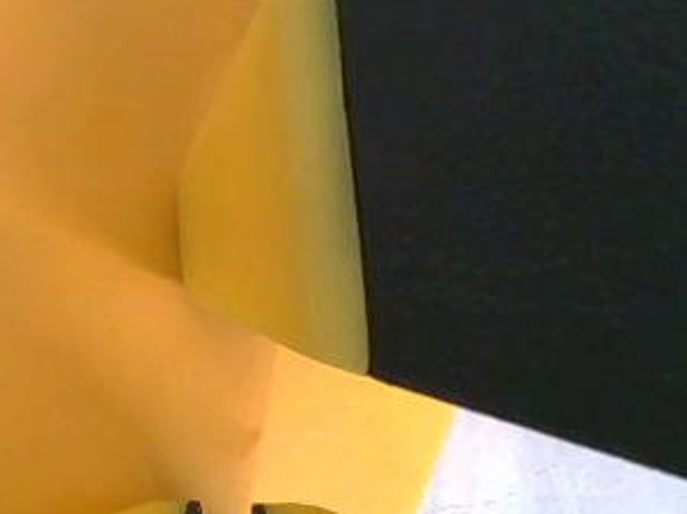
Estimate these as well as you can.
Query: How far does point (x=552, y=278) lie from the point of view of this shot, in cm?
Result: Approximately 6.5 centimetres
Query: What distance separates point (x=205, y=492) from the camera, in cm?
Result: Approximately 11.3 centimetres
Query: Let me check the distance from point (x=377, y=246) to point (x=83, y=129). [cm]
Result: Approximately 4.4 centimetres
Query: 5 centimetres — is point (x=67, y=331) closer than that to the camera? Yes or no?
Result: No
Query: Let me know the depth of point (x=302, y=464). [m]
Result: Approximately 0.126 metres
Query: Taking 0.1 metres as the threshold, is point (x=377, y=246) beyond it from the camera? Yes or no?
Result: No
